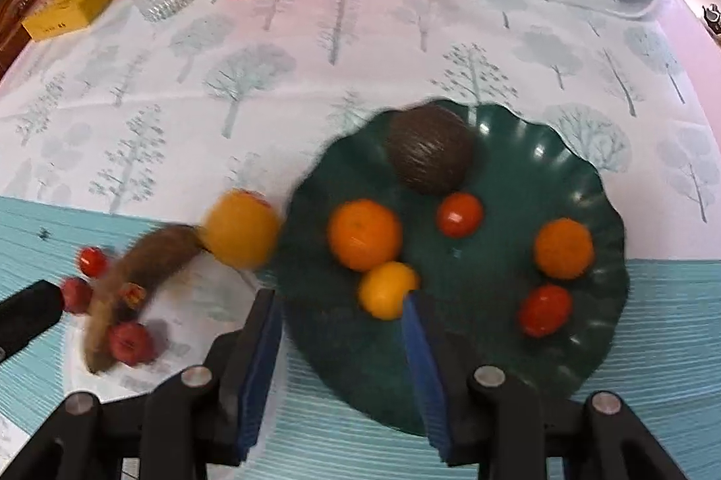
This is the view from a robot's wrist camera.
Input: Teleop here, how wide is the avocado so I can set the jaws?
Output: 0.059 m
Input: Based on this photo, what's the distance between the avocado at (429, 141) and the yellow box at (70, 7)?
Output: 0.621 m
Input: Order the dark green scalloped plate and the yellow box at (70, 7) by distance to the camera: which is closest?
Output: the dark green scalloped plate
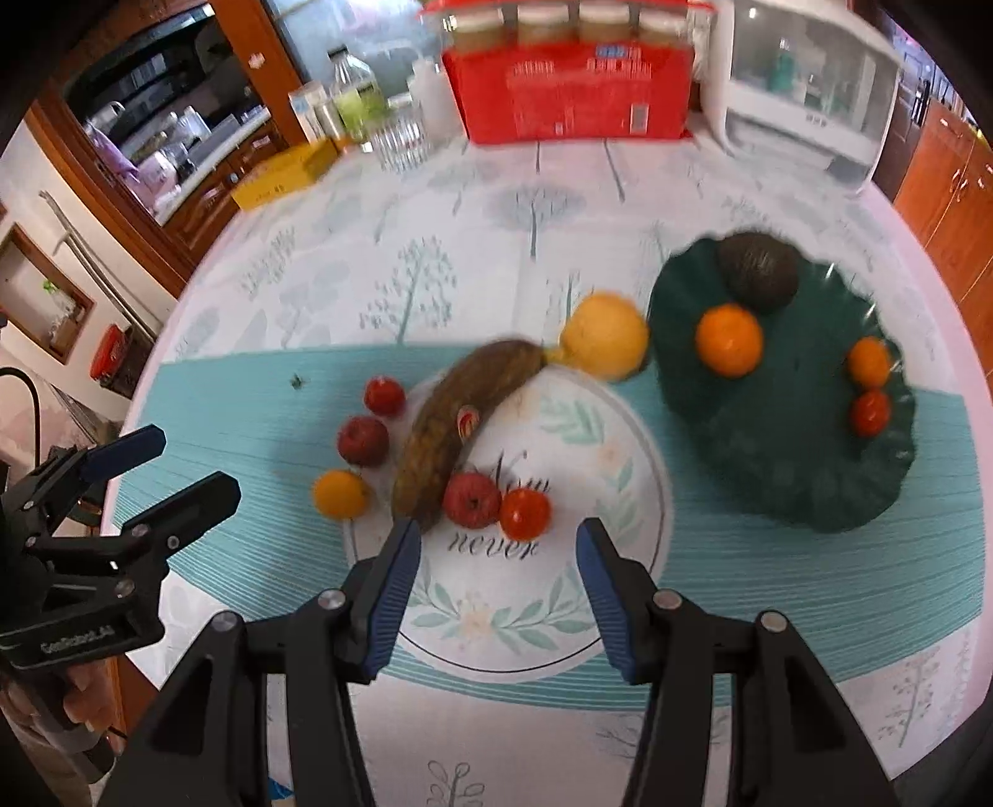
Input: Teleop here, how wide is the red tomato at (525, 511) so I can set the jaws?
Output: 0.027 m
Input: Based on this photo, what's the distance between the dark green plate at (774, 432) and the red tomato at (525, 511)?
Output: 0.167 m
